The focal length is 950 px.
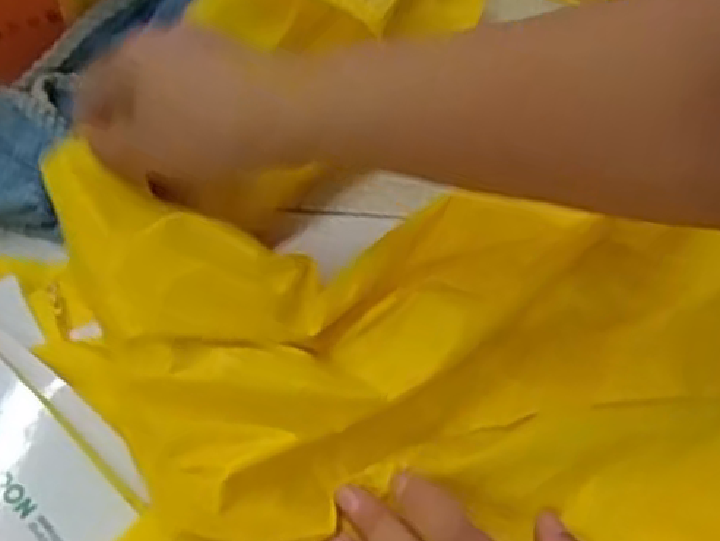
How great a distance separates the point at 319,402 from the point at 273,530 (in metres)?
0.054

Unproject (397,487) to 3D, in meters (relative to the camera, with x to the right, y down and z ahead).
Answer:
(0.016, 0.093, 0.409)

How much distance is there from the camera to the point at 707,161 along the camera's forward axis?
0.307m

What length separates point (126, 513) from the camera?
1.333ft

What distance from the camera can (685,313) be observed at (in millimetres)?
442

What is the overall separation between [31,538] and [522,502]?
0.208 meters

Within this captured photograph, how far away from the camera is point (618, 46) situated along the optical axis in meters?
0.302

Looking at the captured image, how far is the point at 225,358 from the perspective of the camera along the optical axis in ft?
1.311

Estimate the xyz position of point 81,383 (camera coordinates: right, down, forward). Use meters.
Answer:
(-0.130, 0.053, 0.443)

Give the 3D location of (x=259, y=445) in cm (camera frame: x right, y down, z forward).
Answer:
(-4.2, 7.2, 39.6)

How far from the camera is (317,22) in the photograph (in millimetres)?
498

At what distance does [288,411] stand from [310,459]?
2.4 centimetres

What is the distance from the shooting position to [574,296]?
0.461 meters

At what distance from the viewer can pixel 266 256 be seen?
40.2 cm

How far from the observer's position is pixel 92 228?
397 mm

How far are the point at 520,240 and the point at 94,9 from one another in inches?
11.37

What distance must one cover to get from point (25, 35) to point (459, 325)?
32.3 centimetres

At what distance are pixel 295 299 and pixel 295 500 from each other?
86 millimetres
